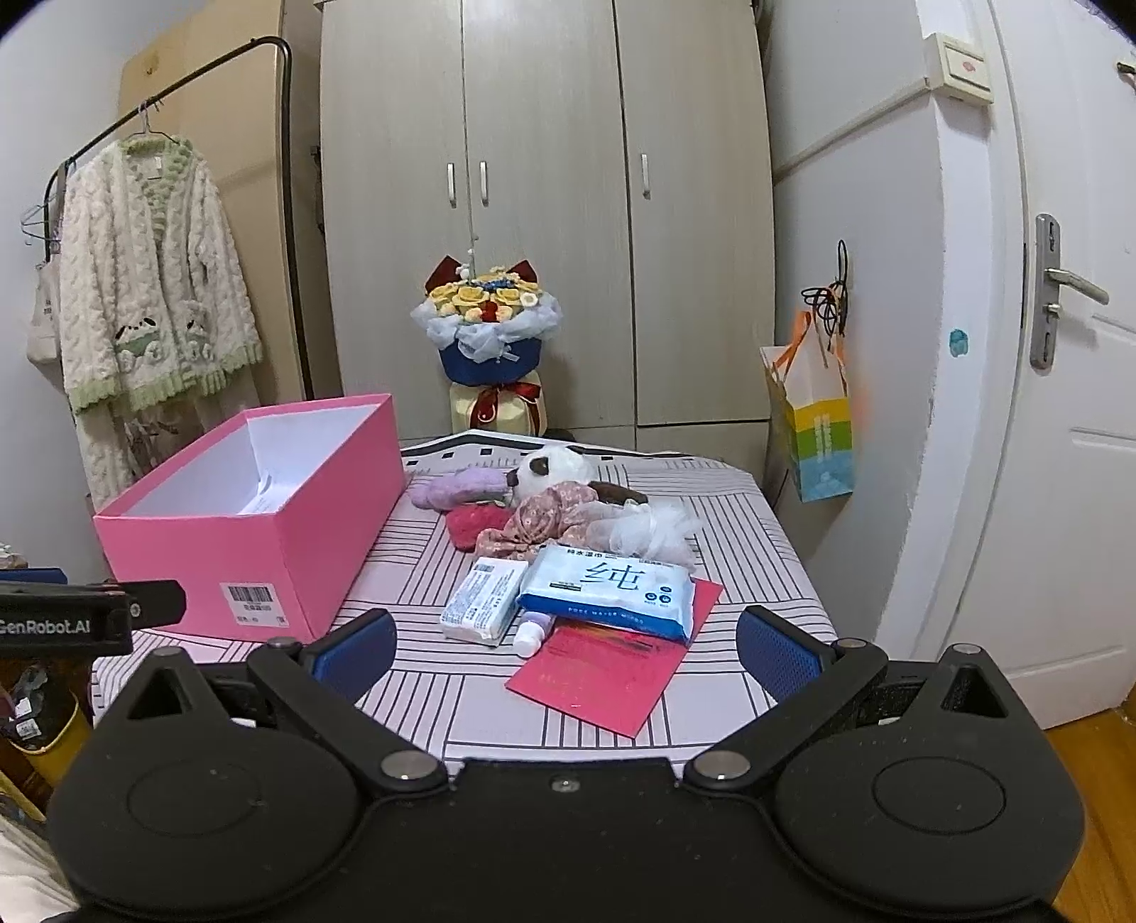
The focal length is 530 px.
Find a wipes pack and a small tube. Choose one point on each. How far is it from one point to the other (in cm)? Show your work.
Wipes pack: at (629, 594), depth ~ 35.8 cm
Small tube: at (534, 629), depth ~ 35.1 cm
Difference in the image plane ~ 6.9 cm
Depth difference = 35.8 - 35.1 = 0.7 cm
Straight-line distance = sqrt(difference in the image plane**2 + depth difference**2) = sqrt(6.9**2 + 0.7**2) = 6.9 cm
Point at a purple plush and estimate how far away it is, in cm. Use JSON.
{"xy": [471, 485], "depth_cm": 48.4}
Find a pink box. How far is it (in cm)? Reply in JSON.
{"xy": [266, 517], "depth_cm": 30.4}
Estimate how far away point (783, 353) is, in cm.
92.0
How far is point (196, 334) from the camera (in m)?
1.012
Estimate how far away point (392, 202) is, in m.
1.035
